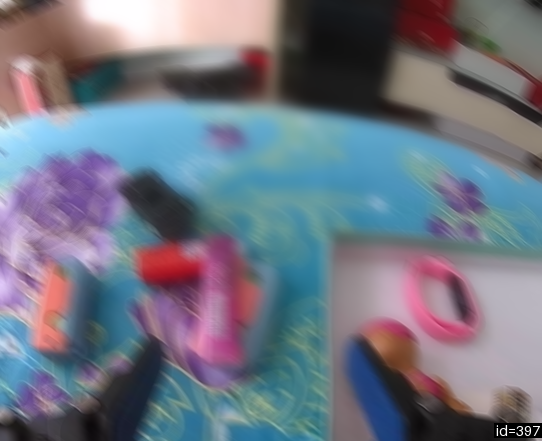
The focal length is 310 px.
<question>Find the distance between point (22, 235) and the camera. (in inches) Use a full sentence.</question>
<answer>Point (22, 235) has a depth from the camera of 8.2 inches.</answer>
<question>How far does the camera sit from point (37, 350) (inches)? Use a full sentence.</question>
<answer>In this image, the depth of point (37, 350) is roughly 5.2 inches.</answer>
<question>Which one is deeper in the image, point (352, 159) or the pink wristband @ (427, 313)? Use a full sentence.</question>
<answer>In this photo, of the pink wristband @ (427, 313) and point (352, 159), the more distant one is point (352, 159).</answer>
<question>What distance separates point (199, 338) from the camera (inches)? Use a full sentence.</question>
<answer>The depth at point (199, 338) is 6.1 inches.</answer>
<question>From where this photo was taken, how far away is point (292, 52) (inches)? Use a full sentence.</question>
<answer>Seen from the camera, point (292, 52) lies at a depth of 50.2 inches.</answer>
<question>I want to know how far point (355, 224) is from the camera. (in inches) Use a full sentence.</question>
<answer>The camera's distance to point (355, 224) comes out to 9.3 inches.</answer>
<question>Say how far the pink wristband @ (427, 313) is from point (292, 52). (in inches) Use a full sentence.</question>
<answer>The estimated distance from point (292, 52) to the pink wristband @ (427, 313) is 55.1 inches.</answer>
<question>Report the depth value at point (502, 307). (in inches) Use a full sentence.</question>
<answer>As far as I can tell, point (502, 307) is 7.5 inches from the camera.</answer>
